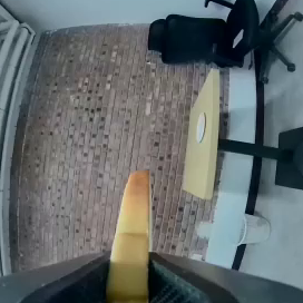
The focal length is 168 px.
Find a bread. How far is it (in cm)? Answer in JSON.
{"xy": [130, 241], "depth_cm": 10.5}
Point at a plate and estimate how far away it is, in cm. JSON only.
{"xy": [201, 127], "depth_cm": 86.4}
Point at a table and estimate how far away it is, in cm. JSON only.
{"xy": [203, 163], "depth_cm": 80.2}
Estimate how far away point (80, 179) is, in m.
1.689
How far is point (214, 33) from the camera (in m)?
1.130
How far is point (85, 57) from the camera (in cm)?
162.7
